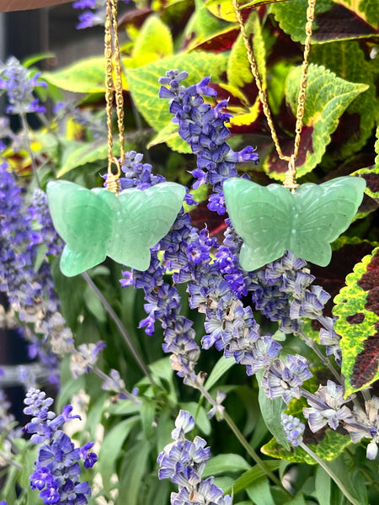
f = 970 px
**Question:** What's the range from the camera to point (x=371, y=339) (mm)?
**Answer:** 266

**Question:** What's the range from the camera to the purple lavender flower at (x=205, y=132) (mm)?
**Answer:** 258

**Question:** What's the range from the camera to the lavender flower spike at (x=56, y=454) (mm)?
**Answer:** 272

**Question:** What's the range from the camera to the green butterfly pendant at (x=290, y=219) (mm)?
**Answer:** 253

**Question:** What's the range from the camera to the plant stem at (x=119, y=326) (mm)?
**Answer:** 343

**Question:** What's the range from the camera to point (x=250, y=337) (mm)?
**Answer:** 250

